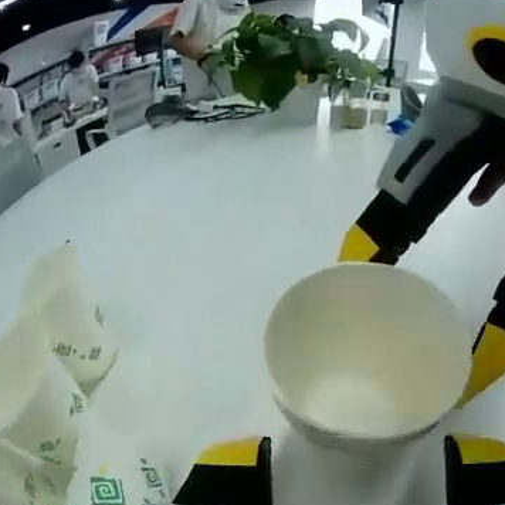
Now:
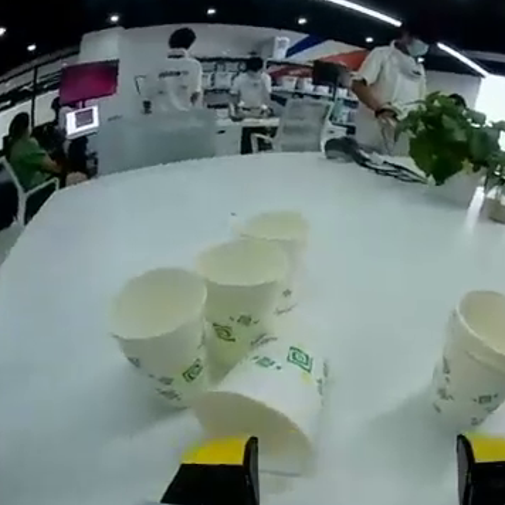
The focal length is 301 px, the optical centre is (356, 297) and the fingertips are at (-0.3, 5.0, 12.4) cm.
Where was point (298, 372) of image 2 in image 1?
out of view
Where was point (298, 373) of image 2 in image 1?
out of view
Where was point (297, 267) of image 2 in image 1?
[82, 321]
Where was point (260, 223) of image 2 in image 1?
[34, 284]
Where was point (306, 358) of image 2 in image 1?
[113, 487]
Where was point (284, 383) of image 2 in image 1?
out of view
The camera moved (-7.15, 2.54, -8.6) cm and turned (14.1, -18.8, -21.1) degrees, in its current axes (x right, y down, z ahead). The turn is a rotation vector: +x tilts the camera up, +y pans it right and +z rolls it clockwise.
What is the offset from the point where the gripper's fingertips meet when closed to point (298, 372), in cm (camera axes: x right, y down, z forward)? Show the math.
Match in image 1: out of view, so can't triangulate
Depth by eye ≈ 16.2 cm
Right of the camera ≈ -3.2 cm
Down from the camera ≈ 4.2 cm
From the fingertips = (right, down, depth) − fingertips = (-3.2, 4.2, 16.2) − (-0.3, 5.0, 12.4) = (-2.9, -0.8, 3.8) cm
Would the fingertips close on that exact spot? no
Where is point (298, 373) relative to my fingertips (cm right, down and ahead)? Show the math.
Match in image 1: out of view, so can't triangulate
Depth by eye ≈ 16.1 cm
Right of the camera ≈ -3.2 cm
Down from the camera ≈ 4.2 cm
From the fingertips = (right, down, depth) − fingertips = (-3.2, 4.2, 16.1) − (-0.3, 5.0, 12.4) = (-2.9, -0.8, 3.7) cm
Would the fingertips close on that exact spot? no
